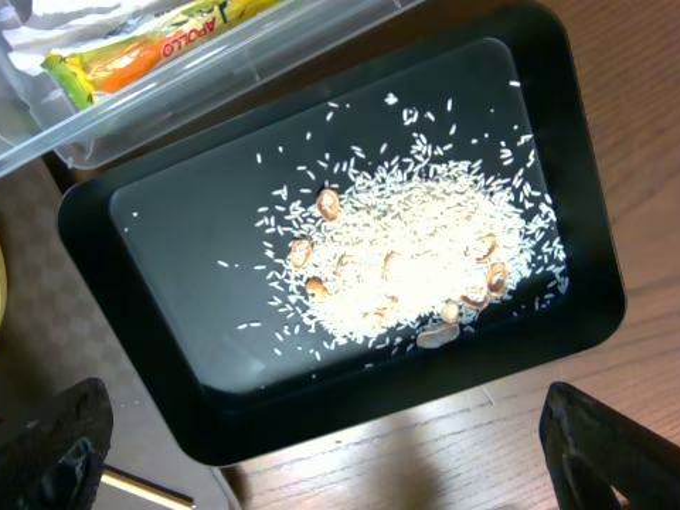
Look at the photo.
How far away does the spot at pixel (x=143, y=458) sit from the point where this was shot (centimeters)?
32.2 cm
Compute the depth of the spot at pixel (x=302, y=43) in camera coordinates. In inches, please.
9.6 in
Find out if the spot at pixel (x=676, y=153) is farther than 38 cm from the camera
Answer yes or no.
no
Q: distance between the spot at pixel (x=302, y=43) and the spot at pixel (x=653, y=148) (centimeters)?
21.0 cm
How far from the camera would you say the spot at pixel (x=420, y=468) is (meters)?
0.334 m
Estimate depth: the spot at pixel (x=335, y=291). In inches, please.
11.3 in
